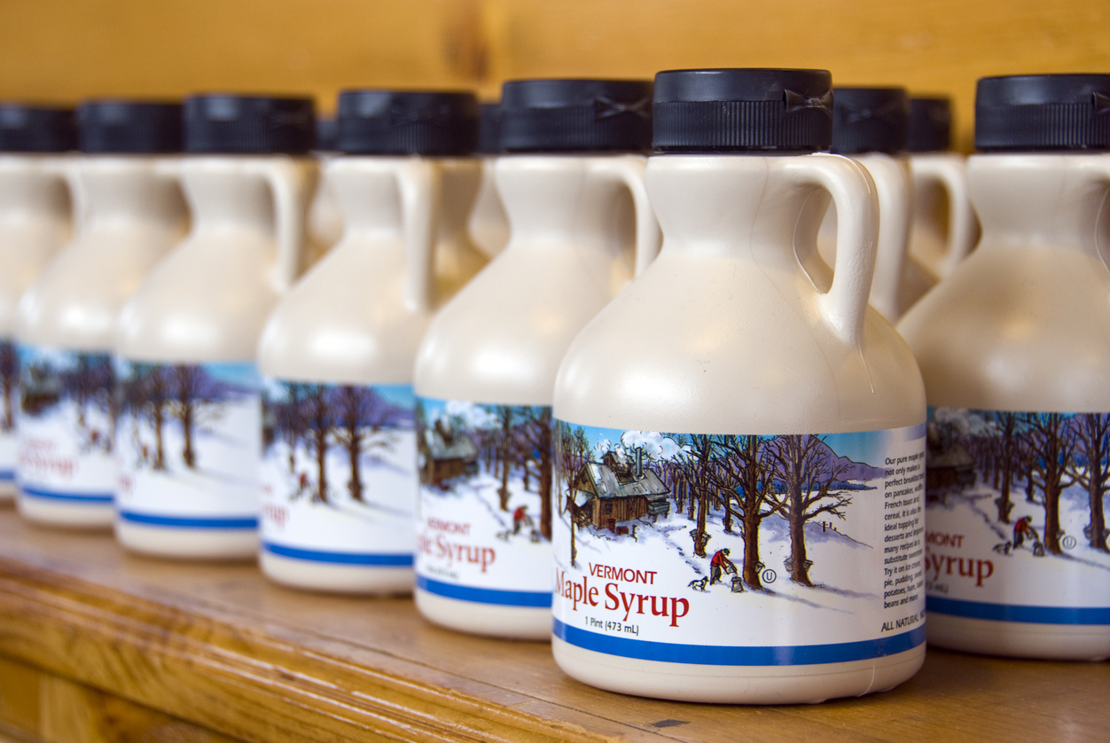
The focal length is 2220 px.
The maximum extent of the jug handle at x=847, y=238 is roughly 4.8 centimeters.
The longest measurement of the black screw cap at x=741, y=110 is around 4.5 centimeters.
Taking its longest dimension, the white plastic jug at x=744, y=426 measures about 16.0 centimeters.
The real-world width of the white plastic jug at x=744, y=426 is close to 9.2 centimeters.
The range from the camera to the jug handle at x=847, y=238 is 56.1 centimeters.
Relative to the camera, the white plastic jug at x=744, y=426 sits at a depth of 54.9 centimeters.
